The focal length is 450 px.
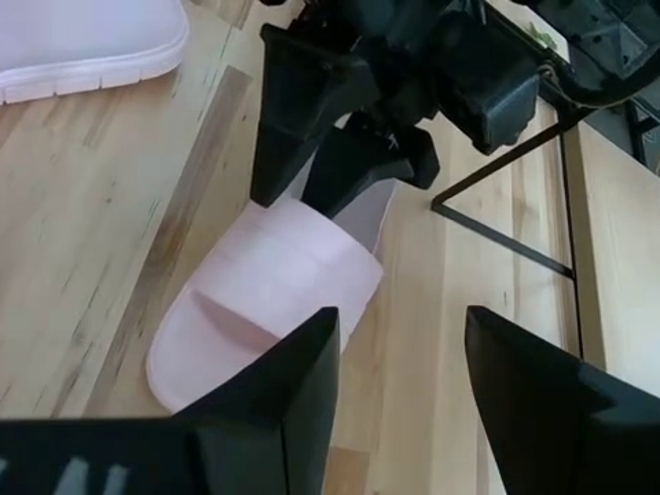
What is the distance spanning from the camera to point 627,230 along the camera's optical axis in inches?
10.38

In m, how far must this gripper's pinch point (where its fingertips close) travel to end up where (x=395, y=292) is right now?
0.244

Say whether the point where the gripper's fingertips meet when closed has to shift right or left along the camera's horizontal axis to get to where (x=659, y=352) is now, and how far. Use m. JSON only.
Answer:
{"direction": "right", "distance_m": 0.166}

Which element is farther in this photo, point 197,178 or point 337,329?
point 197,178

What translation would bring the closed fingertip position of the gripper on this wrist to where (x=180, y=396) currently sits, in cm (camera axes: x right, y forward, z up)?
(-9.9, 13.6, -6.1)

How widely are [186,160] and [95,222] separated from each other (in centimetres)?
7.0

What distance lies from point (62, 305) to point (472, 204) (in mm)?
346

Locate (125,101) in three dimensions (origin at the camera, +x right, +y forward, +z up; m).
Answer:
(-0.131, 0.298, 0.095)

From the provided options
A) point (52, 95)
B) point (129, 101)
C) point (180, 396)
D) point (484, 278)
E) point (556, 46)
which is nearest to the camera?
point (180, 396)

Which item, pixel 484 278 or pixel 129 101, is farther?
pixel 484 278

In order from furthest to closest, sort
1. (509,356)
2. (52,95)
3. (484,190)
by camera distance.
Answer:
(484,190)
(52,95)
(509,356)

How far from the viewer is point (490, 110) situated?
186 mm

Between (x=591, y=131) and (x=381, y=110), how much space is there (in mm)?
167

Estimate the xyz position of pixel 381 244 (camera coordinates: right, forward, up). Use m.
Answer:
(0.042, 0.357, 0.003)

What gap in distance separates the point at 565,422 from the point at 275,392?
0.136 feet

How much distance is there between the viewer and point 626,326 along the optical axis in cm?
22.7

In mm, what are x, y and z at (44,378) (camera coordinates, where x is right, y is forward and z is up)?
(-139, 228, -64)

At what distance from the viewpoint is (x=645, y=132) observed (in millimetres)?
2925

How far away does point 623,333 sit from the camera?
224 millimetres

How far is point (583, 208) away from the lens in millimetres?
253

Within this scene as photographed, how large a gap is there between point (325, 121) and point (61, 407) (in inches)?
7.39

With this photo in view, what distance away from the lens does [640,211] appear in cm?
28.1

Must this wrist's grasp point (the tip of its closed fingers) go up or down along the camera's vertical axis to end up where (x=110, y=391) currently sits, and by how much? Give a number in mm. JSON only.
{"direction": "down", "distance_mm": 56}

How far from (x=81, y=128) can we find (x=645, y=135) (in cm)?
360.8

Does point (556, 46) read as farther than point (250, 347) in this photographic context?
Yes

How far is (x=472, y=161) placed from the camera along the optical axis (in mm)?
457

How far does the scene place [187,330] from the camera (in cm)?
25.1
